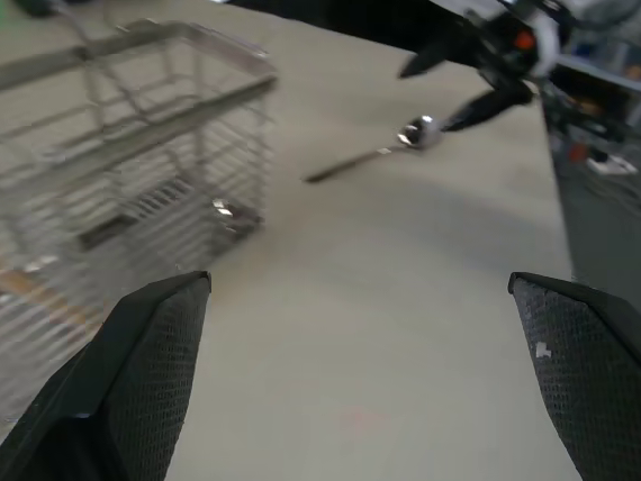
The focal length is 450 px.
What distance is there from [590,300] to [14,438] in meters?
0.09

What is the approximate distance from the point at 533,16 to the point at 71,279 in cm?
39.4

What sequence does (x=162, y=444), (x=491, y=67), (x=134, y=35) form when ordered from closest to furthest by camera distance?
(x=162, y=444)
(x=134, y=35)
(x=491, y=67)

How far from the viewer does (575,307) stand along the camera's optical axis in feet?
0.25

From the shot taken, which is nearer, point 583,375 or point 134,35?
point 583,375

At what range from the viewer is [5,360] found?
0.781 feet

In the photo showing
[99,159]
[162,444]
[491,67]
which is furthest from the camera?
[491,67]

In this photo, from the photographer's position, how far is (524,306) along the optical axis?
0.312 feet

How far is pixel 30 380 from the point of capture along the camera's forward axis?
23.9 cm

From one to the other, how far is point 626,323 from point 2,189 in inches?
7.79

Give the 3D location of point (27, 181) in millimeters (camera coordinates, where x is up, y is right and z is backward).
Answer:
(23, -115, -174)

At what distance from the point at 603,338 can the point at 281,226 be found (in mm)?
304

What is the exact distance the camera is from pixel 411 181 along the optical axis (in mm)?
435

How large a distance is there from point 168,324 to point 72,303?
0.23 metres

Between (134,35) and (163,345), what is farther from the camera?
(134,35)

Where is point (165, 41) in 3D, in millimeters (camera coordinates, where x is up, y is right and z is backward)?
(126, -97, -282)

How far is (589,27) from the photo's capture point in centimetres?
37.4

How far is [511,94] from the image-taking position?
15.01 inches

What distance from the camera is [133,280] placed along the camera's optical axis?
29.7 cm

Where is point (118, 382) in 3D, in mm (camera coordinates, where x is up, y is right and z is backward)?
(-20, -28, -60)

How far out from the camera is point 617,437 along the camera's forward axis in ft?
0.22

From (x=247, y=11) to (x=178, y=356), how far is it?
0.76 metres

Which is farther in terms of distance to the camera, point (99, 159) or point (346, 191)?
point (346, 191)
